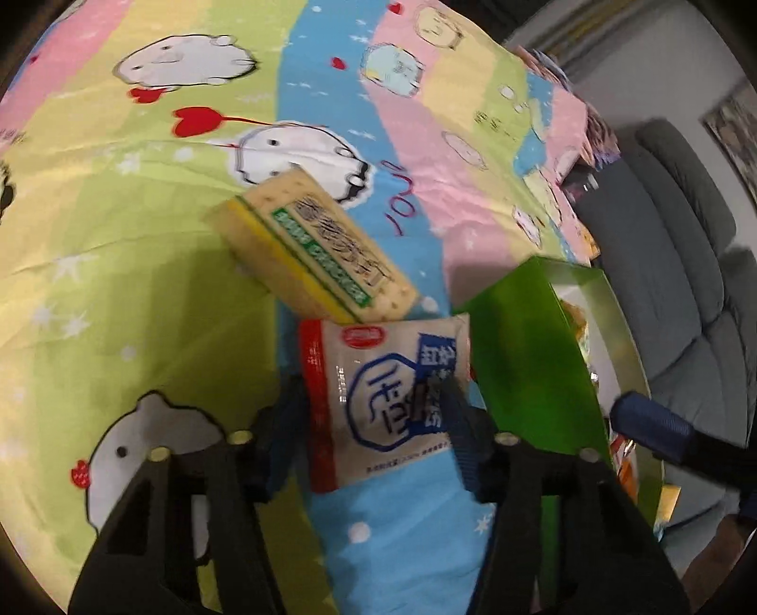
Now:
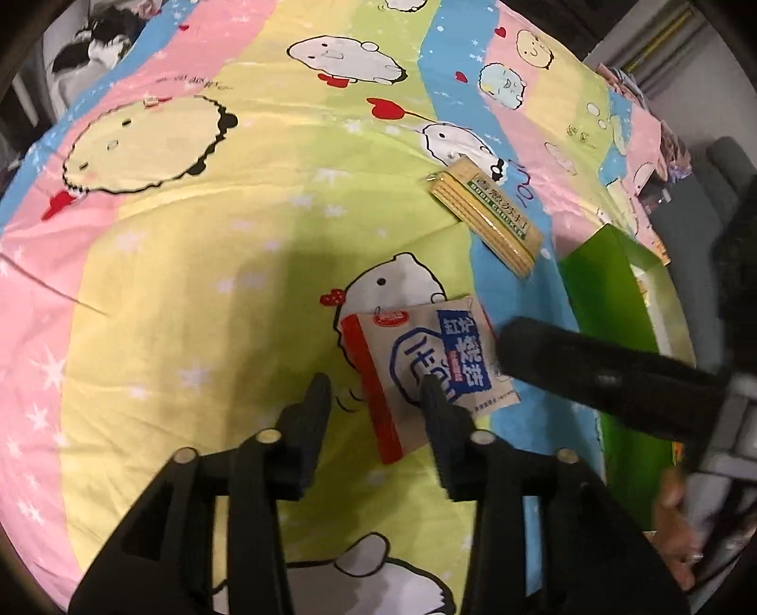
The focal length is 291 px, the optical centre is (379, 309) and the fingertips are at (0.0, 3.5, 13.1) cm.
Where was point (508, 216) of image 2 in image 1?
[342, 265]
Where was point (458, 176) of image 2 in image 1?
[261, 201]
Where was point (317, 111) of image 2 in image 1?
[99, 150]
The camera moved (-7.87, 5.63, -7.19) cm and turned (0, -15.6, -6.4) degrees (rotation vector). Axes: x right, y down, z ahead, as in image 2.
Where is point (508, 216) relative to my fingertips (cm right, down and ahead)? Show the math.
Match in image 1: (342, 265)
Lens distortion: too large to triangulate
Depth by eye: about 20.7 cm
Right of the camera: about 10.3 cm
Down from the camera: about -7.4 cm
From the fingertips = (right, down, depth) - fingertips = (10.3, -7.4, 20.7) - (0.0, 3.5, 13.1) = (10.3, -10.9, 7.6) cm
Between the fingers? no
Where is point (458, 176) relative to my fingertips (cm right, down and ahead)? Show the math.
Match in image 1: (261, 201)
Lens distortion: too large to triangulate
Depth by eye: about 20.1 cm
Right of the camera: about 6.1 cm
Down from the camera: about -10.2 cm
From the fingertips = (right, down, depth) - fingertips = (6.1, -10.2, 20.1) - (0.0, 3.5, 13.1) = (6.1, -13.7, 7.0) cm
Between the fingers? no
